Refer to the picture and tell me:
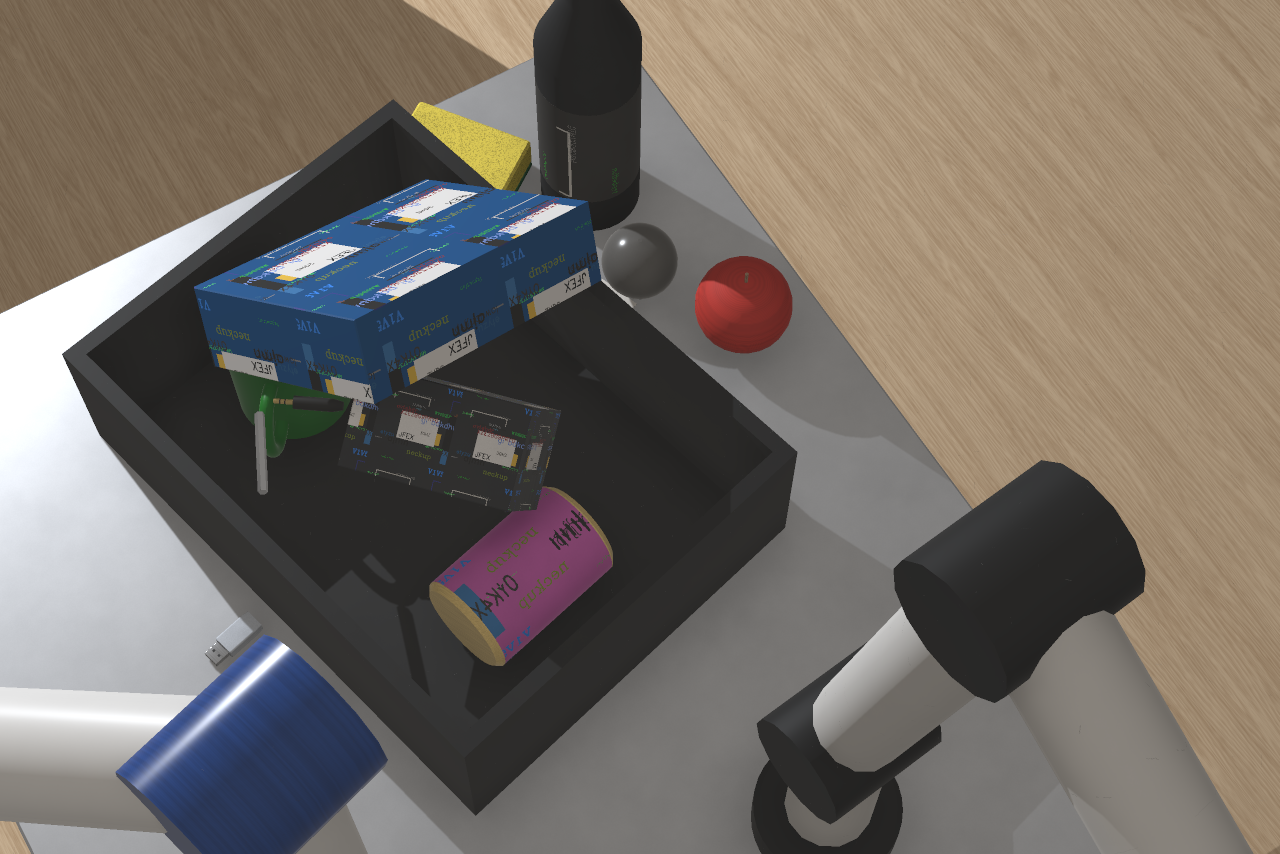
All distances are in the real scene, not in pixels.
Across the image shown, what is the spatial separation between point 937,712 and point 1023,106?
149.1 centimetres

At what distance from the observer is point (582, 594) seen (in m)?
1.513

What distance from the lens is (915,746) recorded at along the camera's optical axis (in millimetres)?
1268

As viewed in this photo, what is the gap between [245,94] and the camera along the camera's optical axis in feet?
8.074

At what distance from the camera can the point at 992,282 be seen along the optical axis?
235.6 centimetres

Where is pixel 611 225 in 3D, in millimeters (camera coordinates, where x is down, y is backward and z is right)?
(-154, -1655, -22)

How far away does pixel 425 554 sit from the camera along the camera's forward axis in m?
1.526

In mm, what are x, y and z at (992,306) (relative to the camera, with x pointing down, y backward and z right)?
(-130, -2342, 381)

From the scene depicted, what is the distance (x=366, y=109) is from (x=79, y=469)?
981 millimetres

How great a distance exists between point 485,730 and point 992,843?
35.4 cm

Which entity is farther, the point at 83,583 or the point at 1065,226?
the point at 1065,226

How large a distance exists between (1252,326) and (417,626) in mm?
1190

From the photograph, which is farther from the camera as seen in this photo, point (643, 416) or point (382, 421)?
point (643, 416)

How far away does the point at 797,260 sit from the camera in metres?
2.367

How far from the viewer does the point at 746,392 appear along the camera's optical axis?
1592 mm

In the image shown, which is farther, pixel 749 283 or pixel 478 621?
pixel 749 283

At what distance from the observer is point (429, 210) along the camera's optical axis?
148.4 centimetres
